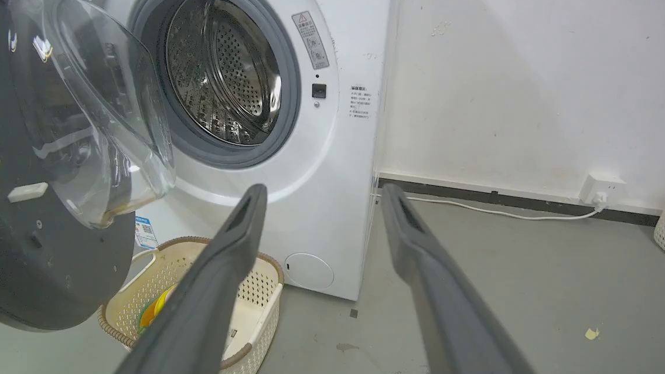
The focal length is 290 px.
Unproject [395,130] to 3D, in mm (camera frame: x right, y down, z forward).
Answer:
(214, -193, 985)

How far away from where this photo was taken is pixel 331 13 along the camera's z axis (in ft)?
1.211

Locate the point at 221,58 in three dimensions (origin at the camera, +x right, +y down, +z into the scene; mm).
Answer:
(-333, -388, 833)

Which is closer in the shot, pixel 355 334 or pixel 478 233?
pixel 355 334

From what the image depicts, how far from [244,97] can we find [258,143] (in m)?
0.397

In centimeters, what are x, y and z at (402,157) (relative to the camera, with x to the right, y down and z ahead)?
(24.6, -10.6, 102.8)

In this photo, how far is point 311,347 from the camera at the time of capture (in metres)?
0.590

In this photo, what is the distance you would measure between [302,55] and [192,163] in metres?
0.327

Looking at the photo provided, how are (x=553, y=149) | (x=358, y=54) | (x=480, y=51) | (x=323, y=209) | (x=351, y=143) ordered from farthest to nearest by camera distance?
(x=553, y=149) → (x=480, y=51) → (x=323, y=209) → (x=351, y=143) → (x=358, y=54)

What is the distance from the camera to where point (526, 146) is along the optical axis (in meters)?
0.911

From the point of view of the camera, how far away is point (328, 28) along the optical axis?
14.93 inches

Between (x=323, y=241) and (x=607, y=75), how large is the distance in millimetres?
875

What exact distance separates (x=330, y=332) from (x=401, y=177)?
0.612 m

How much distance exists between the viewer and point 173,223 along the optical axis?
0.666m

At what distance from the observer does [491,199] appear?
1022 mm

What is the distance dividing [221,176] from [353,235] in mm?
290

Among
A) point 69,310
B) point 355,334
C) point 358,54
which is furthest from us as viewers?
point 355,334

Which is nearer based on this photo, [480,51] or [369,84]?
[369,84]

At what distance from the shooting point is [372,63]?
0.389 metres

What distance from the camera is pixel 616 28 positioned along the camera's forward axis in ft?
2.321

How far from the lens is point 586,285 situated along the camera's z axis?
29.13 inches

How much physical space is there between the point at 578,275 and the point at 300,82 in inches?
33.70

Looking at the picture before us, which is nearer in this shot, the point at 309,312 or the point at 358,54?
the point at 358,54
